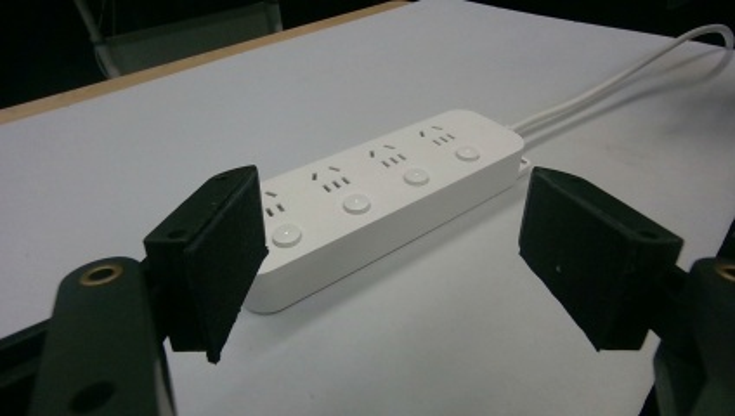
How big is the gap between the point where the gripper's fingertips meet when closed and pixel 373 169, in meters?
0.13

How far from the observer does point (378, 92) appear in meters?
0.39

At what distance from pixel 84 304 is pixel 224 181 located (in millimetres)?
43

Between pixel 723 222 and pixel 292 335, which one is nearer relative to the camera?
pixel 292 335

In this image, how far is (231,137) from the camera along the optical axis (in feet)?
1.08

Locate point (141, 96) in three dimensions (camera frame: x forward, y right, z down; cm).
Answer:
(40.5, -24.5, -12.2)

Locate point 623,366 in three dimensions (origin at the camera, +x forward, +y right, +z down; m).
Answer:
(0.167, 0.114, 0.071)

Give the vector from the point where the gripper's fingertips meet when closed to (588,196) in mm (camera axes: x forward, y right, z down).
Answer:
(-20, 47, 2)

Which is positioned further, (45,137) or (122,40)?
(122,40)

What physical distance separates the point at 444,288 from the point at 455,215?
5.7 cm

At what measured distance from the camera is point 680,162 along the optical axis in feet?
0.92

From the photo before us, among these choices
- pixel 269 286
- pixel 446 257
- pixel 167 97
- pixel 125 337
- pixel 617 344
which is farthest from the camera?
pixel 167 97

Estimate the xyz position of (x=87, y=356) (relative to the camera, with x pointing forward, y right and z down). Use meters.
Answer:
(0.053, -0.040, 0.021)

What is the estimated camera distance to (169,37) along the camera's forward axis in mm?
1694

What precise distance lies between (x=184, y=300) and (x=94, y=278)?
17 mm

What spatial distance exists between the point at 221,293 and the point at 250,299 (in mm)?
110

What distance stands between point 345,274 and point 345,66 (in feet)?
1.03

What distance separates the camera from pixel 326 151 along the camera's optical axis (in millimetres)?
308

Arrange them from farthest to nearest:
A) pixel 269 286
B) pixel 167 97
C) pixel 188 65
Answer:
pixel 188 65 → pixel 167 97 → pixel 269 286

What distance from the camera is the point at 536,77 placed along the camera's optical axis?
16.05 inches

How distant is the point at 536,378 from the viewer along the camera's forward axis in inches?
6.47

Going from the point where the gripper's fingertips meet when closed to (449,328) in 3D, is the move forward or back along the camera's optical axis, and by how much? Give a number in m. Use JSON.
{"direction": "forward", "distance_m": 0.077}

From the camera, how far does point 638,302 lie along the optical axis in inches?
2.96

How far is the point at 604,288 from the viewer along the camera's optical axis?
0.08 m

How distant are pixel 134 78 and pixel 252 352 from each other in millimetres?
423

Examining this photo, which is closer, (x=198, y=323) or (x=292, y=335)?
(x=198, y=323)

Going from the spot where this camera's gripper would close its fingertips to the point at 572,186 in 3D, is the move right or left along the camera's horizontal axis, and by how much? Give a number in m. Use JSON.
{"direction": "right", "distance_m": 0.046}
